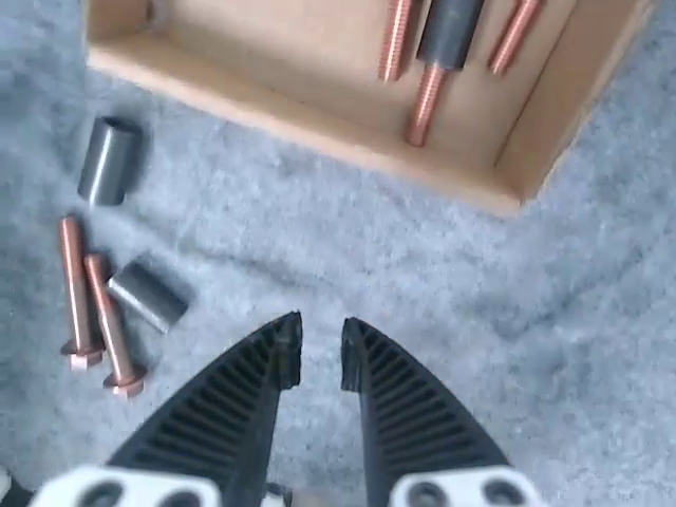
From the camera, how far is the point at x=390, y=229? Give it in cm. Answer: 21.3cm
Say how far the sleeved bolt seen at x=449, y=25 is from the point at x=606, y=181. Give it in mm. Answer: 96mm
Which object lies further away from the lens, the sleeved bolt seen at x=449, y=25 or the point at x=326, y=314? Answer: the point at x=326, y=314
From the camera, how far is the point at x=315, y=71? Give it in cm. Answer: 18.9cm
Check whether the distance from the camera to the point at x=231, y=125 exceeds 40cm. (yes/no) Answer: no
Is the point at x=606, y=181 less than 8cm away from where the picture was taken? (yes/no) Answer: no
